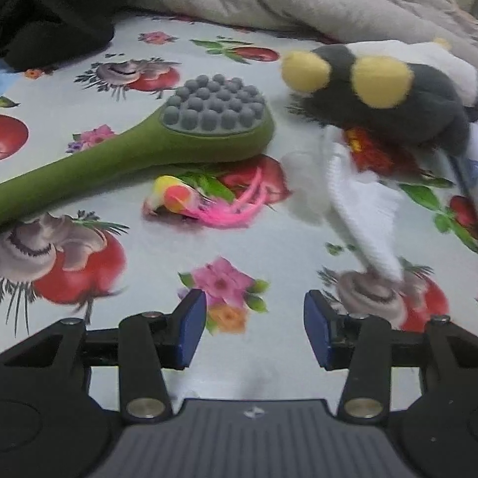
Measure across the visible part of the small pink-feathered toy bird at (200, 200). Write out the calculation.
Physical size ≈ 10.2 cm
Edge pixels: (142, 205), (267, 196)
Size in pixels = √((267 − 142)² + (205 − 196)²) = 125 px
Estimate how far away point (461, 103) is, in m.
0.39
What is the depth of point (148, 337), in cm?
8.6
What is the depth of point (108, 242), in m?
0.24
